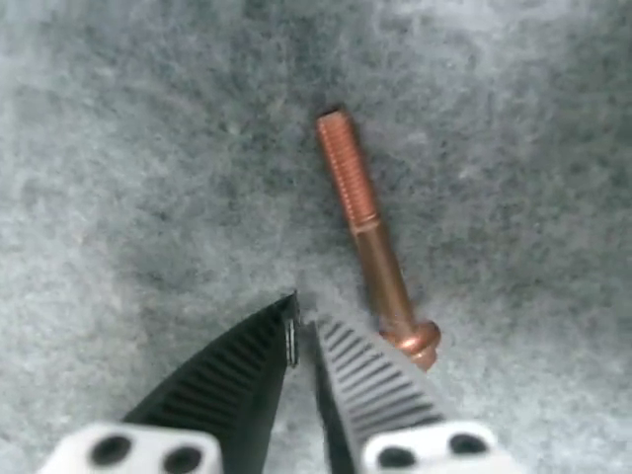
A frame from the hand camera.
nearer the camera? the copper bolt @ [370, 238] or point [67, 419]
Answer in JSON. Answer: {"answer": "copper bolt @ [370, 238]"}
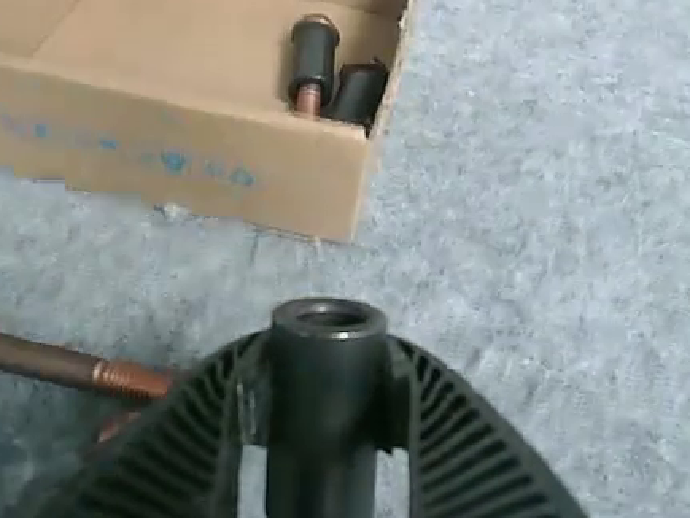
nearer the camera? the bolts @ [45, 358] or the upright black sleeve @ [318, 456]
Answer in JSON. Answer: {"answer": "upright black sleeve"}
